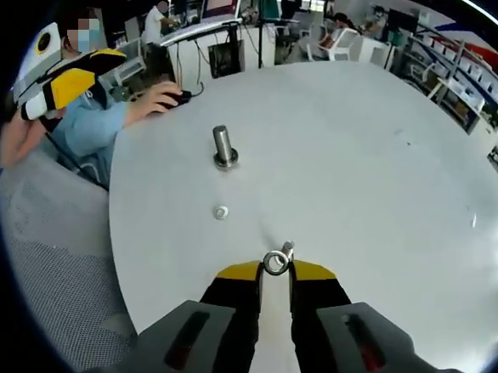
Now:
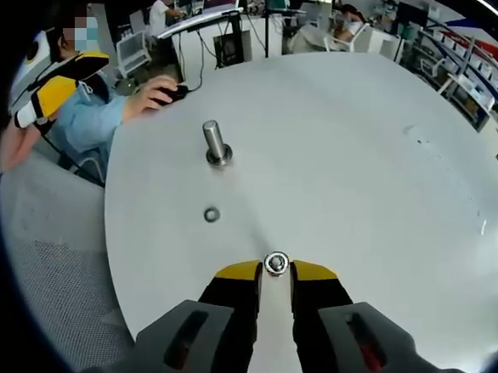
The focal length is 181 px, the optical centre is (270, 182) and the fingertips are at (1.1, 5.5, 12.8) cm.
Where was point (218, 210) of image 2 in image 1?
[226, 209]
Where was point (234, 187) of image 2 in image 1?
[241, 188]
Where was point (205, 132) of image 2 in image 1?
[215, 135]
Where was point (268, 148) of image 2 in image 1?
[272, 151]
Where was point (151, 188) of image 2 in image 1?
[159, 189]
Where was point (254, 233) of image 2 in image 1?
[261, 230]
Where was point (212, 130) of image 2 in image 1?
[222, 134]
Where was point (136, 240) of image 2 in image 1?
[142, 240]
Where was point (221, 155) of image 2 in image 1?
[228, 158]
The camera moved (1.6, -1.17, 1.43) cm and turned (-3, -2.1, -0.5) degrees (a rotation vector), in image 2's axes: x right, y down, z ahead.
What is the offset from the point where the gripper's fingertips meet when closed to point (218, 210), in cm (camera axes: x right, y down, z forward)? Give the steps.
Match in image 1: (226, 209)
Lens distortion: too large to triangulate
Estimated depth: about 21.0 cm
Right of the camera: about -6.4 cm
Down from the camera: about 3.4 cm
Offset = (right, down, depth) - fingertips = (-6.4, 3.4, 21.0) - (1.1, 5.5, 12.8) = (-7.5, -2.1, 8.2) cm
Between the fingers? no
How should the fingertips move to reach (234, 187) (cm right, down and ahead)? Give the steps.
Match in image 1: (241, 188)
Lens distortion: small
Without the rotation = (241, 188) rotated by (3, 2.1, 0.5) degrees = (248, 178)
Shift in x = 248 - 234 = 14 px
Pixels from centre = 248 - 270 = -22 px
Depth = (focal length * move right - pixels from centre * move ahead) / shift = (181 * 1.6 - (-22) * 1.43) / 14 = (289.6 - (-31.46)) / 14 = 321.06 / 14 = 22.9 cm
Right of the camera = (x - centre x) * depth / focal length = (234 - 270) * 22.9 / 181 = -4.6 cm
Down from the camera = (y - centre y) * depth / focal length = (187 - 182) * 22.9 / 181 = 0.6 cm
Offset = (right, down, depth) - fingertips = (-4.6, 0.6, 22.9) - (1.1, 5.5, 12.8) = (-5.7, -4.9, 10.1) cm
Between the fingers? no
